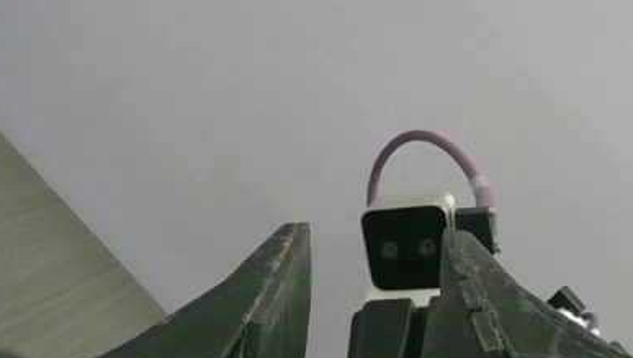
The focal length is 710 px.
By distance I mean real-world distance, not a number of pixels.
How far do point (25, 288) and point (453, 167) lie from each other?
460mm

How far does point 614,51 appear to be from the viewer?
72.2cm

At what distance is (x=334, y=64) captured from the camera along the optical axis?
0.805m

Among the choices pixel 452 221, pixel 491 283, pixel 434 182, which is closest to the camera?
pixel 491 283

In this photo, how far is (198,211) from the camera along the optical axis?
0.871 m

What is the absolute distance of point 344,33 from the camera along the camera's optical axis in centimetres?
79.7

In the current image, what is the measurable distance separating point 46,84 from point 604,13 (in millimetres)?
666

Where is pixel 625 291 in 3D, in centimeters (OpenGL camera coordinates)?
(34.0, -12.4, -75.0)

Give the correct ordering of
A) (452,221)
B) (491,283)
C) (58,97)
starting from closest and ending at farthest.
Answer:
(491,283)
(452,221)
(58,97)

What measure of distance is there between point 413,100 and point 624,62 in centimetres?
23.1

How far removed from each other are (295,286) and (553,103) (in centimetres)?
67.2

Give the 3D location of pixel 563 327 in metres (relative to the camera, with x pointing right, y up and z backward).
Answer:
(0.033, -0.020, -0.091)

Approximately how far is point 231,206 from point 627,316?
470 mm

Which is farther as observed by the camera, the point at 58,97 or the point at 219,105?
the point at 58,97

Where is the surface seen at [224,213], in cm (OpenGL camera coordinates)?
(-10.7, -4.1, -86.2)

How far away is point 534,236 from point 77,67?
58.2cm

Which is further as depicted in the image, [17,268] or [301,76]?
[301,76]

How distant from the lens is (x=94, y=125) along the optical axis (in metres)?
0.894

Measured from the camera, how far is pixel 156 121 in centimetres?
87.1

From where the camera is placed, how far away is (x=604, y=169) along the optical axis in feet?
2.426

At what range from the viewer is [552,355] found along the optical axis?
80 mm

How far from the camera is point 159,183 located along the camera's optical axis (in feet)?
2.887

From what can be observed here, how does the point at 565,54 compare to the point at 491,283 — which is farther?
the point at 565,54
